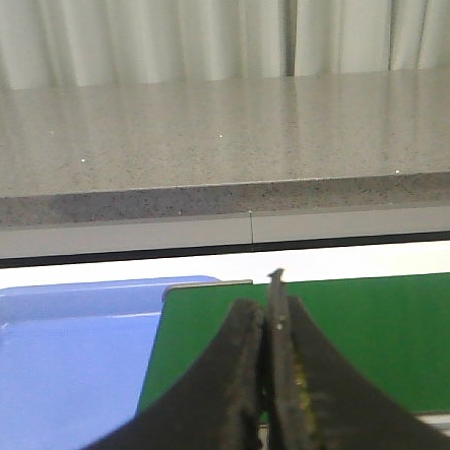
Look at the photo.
the blue tray @ (44, 364) separation from fingertips: 15.8 inches
